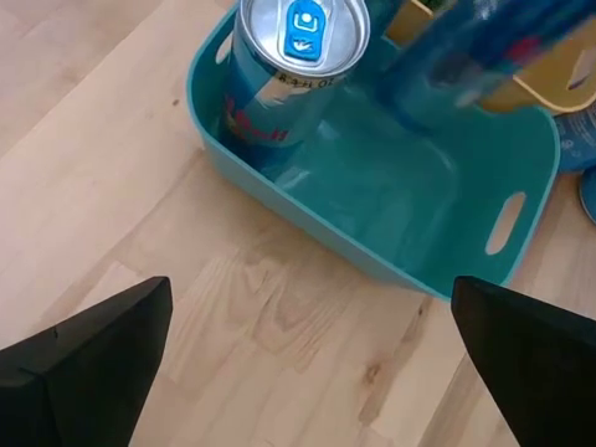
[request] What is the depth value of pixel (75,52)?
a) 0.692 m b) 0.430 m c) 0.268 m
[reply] c
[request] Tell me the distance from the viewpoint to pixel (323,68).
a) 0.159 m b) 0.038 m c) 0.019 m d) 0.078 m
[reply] a
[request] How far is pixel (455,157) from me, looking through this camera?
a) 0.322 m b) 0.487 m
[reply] a
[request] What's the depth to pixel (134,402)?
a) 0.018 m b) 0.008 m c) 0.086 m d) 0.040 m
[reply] c
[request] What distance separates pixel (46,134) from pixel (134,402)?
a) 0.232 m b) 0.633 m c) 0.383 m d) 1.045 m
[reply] a
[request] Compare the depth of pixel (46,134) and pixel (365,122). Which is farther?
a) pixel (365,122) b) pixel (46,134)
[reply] a
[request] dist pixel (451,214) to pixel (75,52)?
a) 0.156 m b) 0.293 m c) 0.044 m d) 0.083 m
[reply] b
